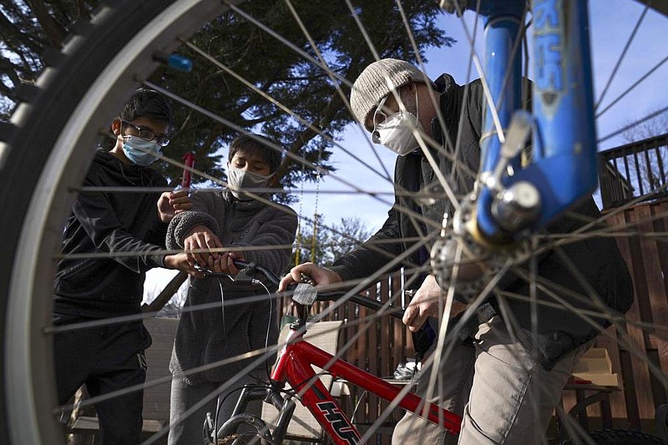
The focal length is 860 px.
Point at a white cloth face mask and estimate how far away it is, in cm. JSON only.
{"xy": [398, 133], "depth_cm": 230.0}
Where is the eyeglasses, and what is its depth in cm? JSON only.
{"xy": [149, 134], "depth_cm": 251.3}
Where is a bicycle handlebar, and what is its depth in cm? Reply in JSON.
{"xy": [275, 280], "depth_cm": 213.7}
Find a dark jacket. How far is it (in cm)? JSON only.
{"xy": [550, 262], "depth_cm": 196.2}
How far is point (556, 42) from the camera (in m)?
1.588
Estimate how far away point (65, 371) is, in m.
2.216
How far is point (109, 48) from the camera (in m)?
1.632
